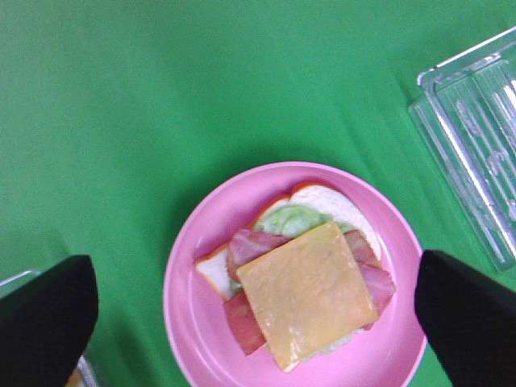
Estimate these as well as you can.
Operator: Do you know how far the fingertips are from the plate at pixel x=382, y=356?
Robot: approximately 25.5 cm
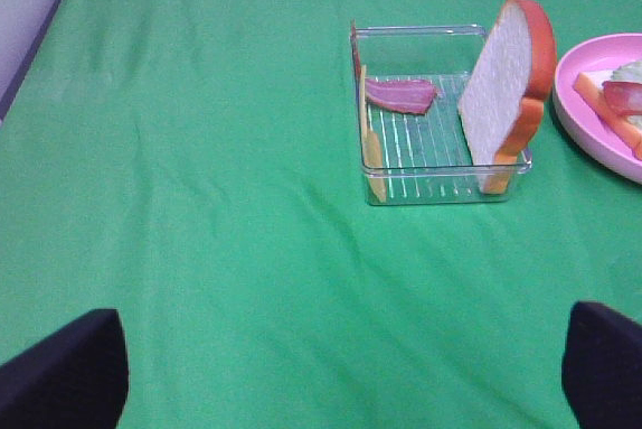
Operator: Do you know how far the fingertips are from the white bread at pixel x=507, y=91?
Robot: approximately 34.3 cm
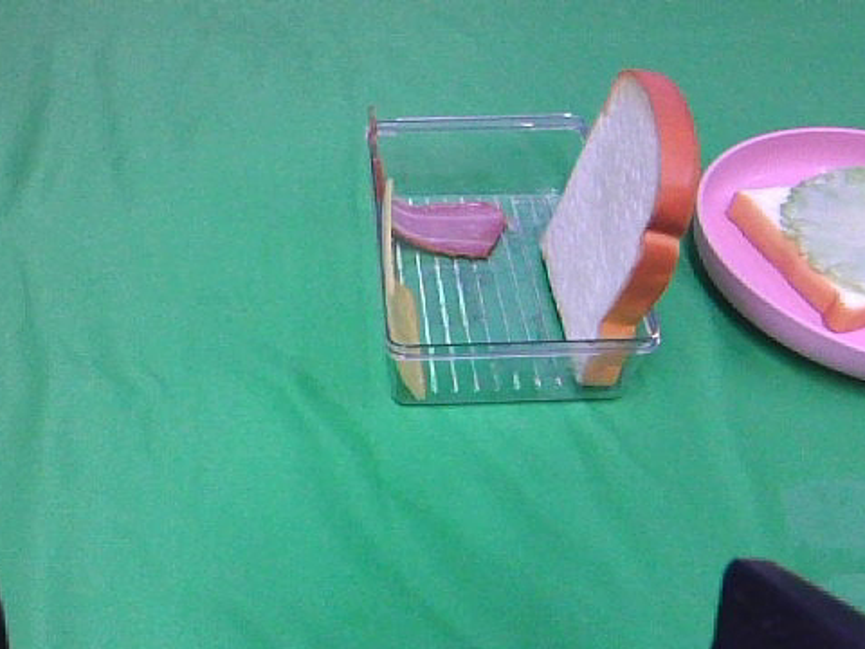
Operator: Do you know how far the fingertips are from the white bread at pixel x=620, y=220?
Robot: approximately 34.3 cm
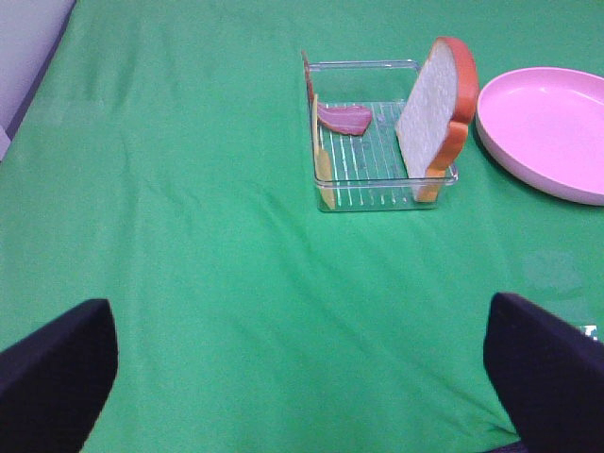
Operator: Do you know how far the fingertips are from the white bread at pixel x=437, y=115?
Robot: approximately 34.3 cm
